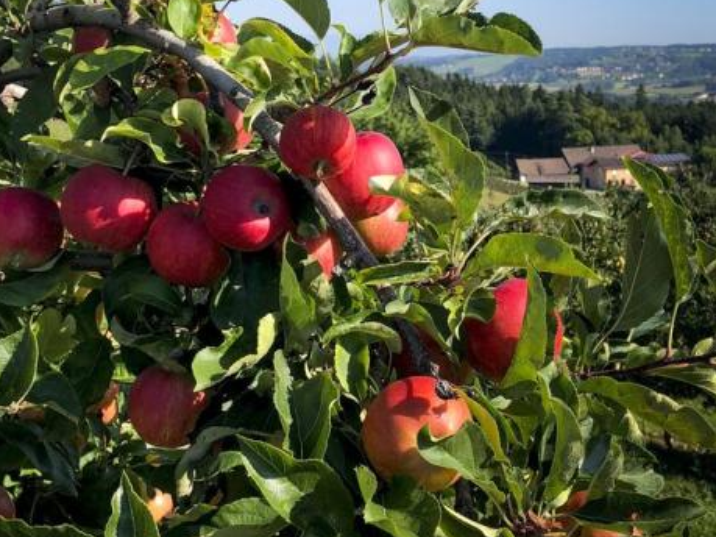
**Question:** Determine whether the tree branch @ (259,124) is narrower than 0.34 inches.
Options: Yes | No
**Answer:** No

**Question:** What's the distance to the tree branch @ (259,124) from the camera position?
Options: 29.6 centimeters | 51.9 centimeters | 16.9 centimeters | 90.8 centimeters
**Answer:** 90.8 centimeters

